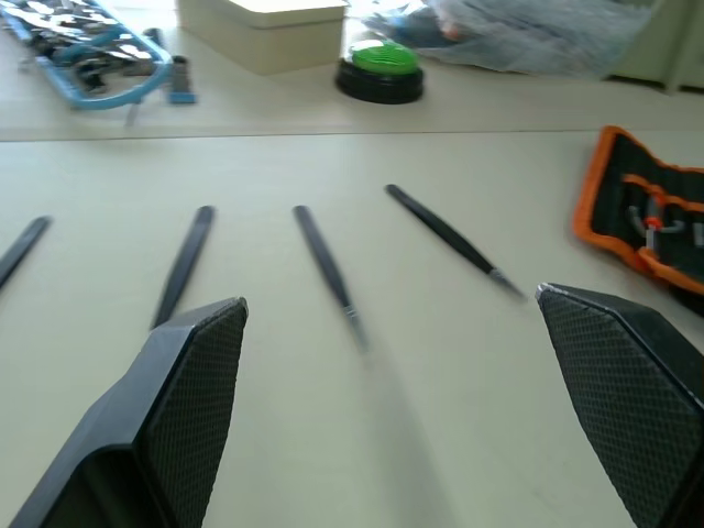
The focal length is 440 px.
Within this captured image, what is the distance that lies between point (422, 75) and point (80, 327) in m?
0.364

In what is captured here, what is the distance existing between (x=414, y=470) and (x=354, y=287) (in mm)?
94

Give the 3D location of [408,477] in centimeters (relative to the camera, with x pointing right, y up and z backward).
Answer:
(2.0, -7.5, -15.1)

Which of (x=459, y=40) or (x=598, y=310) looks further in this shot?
(x=459, y=40)

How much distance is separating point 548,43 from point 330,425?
47.5 cm

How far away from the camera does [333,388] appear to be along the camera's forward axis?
0.176m

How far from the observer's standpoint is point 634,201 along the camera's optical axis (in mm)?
295

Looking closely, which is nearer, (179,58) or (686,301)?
(686,301)

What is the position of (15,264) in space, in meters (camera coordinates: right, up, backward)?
(-0.164, -0.001, -0.207)

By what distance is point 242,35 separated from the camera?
41.5 centimetres

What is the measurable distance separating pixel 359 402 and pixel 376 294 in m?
0.062

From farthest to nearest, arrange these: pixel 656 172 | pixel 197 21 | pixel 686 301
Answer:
pixel 197 21 > pixel 656 172 > pixel 686 301

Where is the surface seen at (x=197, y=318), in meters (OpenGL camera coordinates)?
(-0.029, -0.010, -0.082)

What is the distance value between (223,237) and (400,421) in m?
0.138

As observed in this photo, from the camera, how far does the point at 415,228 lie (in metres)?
0.266

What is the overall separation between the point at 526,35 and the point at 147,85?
38.1 cm

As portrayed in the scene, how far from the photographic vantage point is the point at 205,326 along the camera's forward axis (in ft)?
0.260

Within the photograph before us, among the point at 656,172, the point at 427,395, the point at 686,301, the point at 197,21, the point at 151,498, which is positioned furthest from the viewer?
the point at 197,21

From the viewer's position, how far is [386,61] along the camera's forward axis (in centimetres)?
38.9

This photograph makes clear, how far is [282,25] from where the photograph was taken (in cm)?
39.5

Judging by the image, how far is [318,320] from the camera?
7.99 inches

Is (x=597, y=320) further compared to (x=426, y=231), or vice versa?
(x=426, y=231)

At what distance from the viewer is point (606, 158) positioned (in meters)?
0.324
